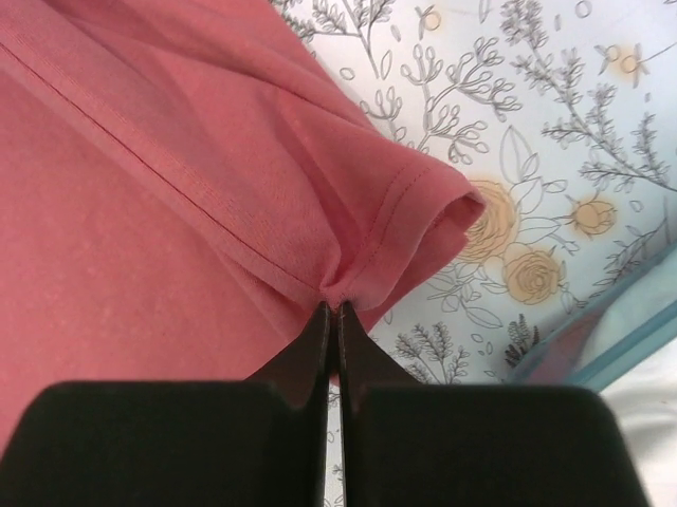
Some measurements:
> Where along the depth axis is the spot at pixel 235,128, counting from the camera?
17.0 cm
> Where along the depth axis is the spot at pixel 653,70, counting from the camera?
18.0 cm
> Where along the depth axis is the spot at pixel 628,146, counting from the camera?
18.8 cm
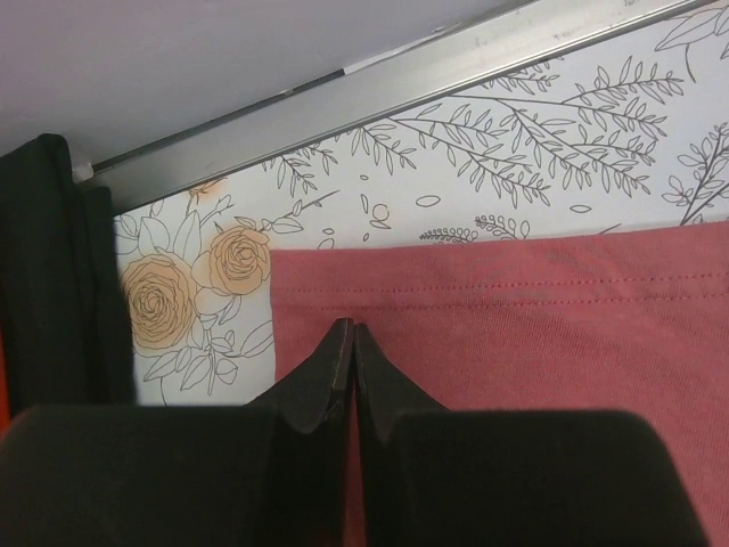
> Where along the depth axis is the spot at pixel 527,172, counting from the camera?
14.2 cm
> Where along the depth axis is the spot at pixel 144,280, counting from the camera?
17.9 cm
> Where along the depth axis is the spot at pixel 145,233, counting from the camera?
18.1 cm
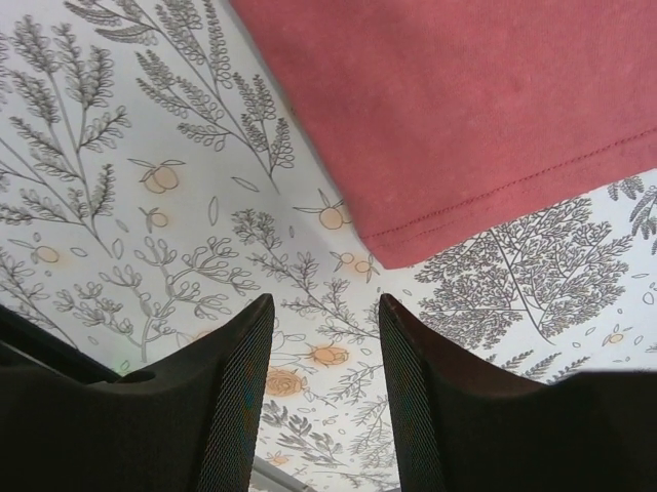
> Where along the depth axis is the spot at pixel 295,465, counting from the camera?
31.3 cm
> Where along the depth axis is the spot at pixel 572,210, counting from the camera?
16.8 cm
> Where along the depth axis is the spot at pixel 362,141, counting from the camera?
14.4 cm
